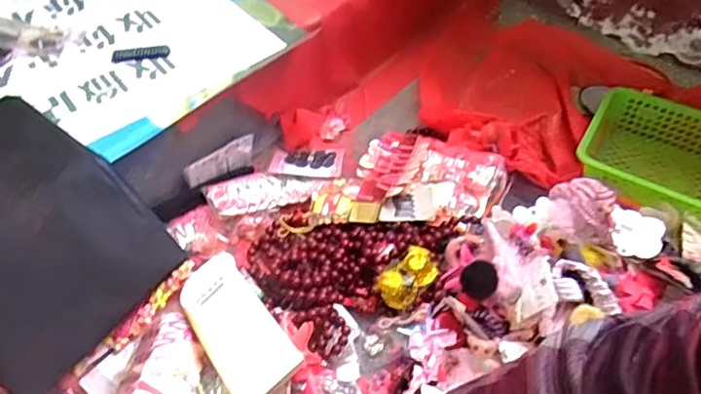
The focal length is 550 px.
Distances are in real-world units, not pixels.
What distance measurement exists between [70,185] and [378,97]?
61.2 centimetres

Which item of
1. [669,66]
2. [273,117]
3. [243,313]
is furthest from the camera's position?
[669,66]

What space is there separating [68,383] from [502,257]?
602 mm

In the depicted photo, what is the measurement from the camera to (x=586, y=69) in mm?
1214

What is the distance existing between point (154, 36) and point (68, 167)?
315mm

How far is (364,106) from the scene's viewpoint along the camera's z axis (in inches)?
44.30

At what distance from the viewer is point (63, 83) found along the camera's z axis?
88.3cm

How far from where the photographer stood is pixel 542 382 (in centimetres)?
29.1

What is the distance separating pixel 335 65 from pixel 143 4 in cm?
37.3

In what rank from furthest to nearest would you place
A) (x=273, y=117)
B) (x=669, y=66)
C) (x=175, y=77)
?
(x=669, y=66)
(x=273, y=117)
(x=175, y=77)

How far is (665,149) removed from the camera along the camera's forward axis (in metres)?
0.987

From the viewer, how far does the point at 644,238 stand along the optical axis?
2.468ft

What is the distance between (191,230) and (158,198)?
0.072 metres

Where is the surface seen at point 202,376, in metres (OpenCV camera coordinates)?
(-0.186, 0.225, 0.694)

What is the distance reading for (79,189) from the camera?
0.755 m

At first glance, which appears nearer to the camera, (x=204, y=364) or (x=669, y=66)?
(x=204, y=364)

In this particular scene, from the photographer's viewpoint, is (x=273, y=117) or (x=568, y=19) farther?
(x=568, y=19)

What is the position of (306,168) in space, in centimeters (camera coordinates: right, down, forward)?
(-7.9, -5.1, 98.1)

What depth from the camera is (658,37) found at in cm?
111.8

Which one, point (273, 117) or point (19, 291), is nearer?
point (19, 291)

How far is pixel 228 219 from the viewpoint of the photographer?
2.929 feet

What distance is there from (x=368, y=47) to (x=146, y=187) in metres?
0.525

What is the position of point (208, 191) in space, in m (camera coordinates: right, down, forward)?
(-0.237, -0.009, 0.926)
